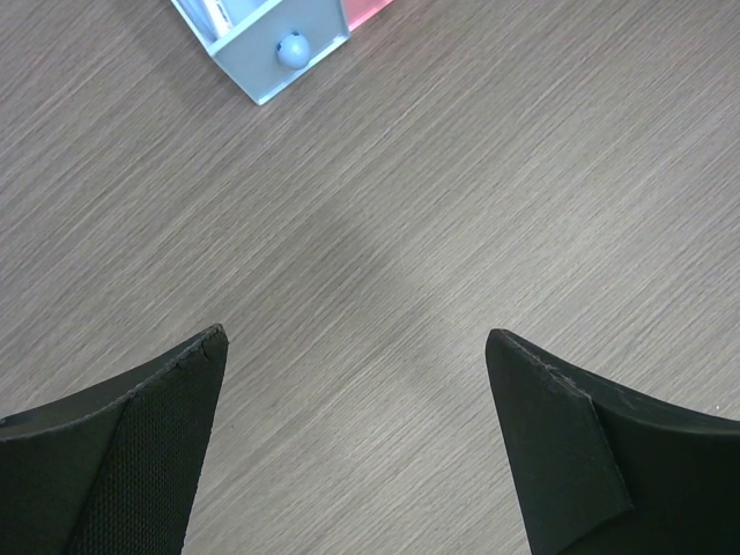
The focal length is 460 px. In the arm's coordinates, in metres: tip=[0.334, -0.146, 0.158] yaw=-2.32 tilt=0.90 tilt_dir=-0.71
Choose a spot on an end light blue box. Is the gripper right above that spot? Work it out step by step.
End light blue box: pixel (266, 23)
Going straight down, the gripper lands at: (374, 313)
Error right in the image ≈ -0.051 m
Error up in the image ≈ 0.146 m
Image right, in the arm's axes = (cos(yaw), sin(yaw)) = (cos(-2.32), sin(-2.32)) = (-0.681, -0.732)
Image up, in the arm's axes = (-sin(yaw), cos(yaw)) = (0.732, -0.681)
Move = error right × image right + error up × image up = -0.051 × (-0.681, -0.732) + 0.146 × (0.732, -0.681) = (0.142, -0.062) m
Target = tip + move = (0.334, -0.146) + (0.142, -0.062) = (0.476, -0.208) m
Length of the move = √(0.142² + (-0.062)²) = 0.155 m
Lined up (within 0.02 m)? 0.155 ≥ 0.02, so no
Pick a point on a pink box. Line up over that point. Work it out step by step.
Pink box: pixel (355, 17)
Going straight down, the gripper lands at: (374, 313)
Error right in the image ≈ -0.012 m
Error up in the image ≈ 0.187 m
Image right, in the arm's axes = (cos(yaw), sin(yaw)) = (cos(-2.32), sin(-2.32)) = (-0.681, -0.732)
Image up, in the arm's axes = (-sin(yaw), cos(yaw)) = (0.732, -0.681)
Move = error right × image right + error up × image up = -0.012 × (-0.681, -0.732) + 0.187 × (0.732, -0.681) = (0.145, -0.119) m
Target = tip + move = (0.334, -0.146) + (0.145, -0.119) = (0.479, -0.265) m
Length of the move = √(0.145² + (-0.119)²) = 0.188 m
Lined up already (within 0.02 m)? 0.188 ≥ 0.02, so no
